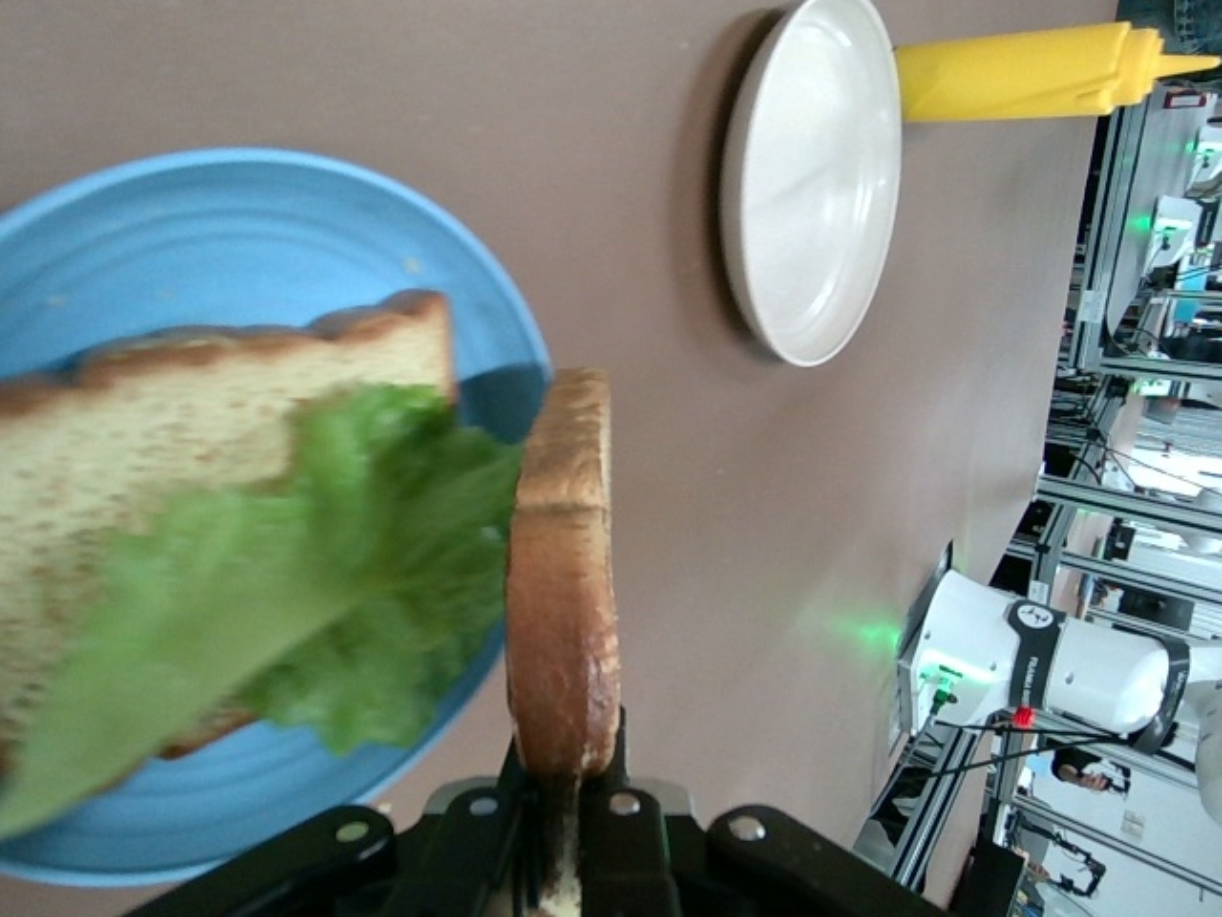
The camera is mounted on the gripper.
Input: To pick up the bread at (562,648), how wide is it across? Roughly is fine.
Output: 0.02 m
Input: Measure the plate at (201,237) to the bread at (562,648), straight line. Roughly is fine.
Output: 0.15 m
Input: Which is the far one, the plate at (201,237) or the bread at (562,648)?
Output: The plate
